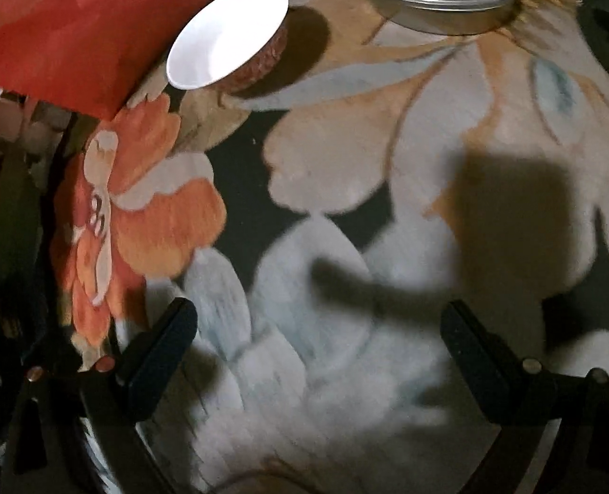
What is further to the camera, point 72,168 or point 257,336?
point 72,168

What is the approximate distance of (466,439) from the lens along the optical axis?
0.13m

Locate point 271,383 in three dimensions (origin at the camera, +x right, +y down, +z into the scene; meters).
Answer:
(-0.023, 0.096, 0.188)

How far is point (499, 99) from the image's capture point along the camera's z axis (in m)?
0.14

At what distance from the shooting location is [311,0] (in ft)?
0.66

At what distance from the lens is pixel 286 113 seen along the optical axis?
0.20m

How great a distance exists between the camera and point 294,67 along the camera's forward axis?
199mm

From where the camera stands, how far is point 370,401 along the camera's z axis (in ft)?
0.53

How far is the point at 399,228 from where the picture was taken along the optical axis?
16.3 centimetres

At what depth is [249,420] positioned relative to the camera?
7.58 inches

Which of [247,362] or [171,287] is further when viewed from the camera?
[171,287]

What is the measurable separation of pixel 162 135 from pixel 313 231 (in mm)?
193

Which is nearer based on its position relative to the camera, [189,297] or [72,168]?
[189,297]

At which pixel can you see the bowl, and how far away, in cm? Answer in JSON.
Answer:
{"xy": [229, 36], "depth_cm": 20.1}

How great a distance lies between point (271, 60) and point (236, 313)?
0.605 feet

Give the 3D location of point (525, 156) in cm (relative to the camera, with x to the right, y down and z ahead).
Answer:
(13.5, -5.3, 13.3)

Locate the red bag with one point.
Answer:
[58, 8]

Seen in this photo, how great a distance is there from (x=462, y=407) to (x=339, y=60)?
25.5cm

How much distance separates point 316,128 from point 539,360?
212 millimetres
